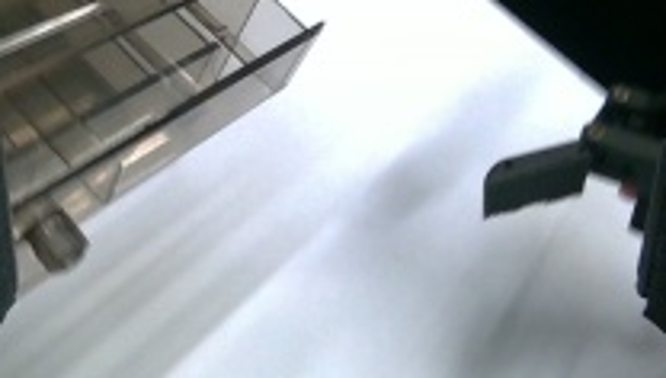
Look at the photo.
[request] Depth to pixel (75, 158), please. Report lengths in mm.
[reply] 196 mm
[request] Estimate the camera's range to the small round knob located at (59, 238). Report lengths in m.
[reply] 0.140 m
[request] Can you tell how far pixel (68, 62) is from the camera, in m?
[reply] 0.156 m
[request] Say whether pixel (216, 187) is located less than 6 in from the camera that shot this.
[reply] no
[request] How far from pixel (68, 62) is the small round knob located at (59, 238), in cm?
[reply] 4.3 cm
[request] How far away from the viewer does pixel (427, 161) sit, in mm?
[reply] 353 mm
